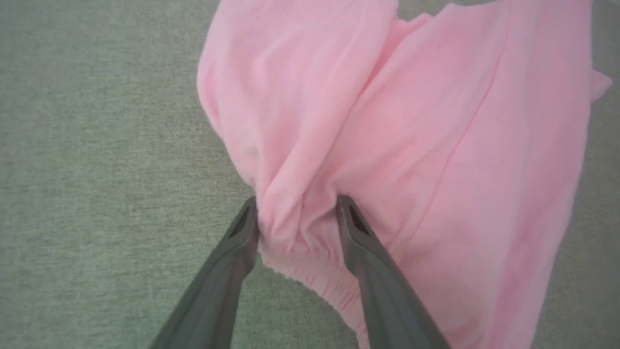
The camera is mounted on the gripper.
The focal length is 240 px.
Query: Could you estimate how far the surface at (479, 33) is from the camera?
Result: 13.2 centimetres
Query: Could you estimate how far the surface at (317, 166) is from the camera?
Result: 10.0 centimetres
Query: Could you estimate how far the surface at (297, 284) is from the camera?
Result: 11.7 centimetres
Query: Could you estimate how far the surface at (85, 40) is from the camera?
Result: 13.4 centimetres
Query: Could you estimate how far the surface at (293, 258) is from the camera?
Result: 11.0 centimetres
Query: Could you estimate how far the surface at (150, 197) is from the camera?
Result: 11.3 centimetres
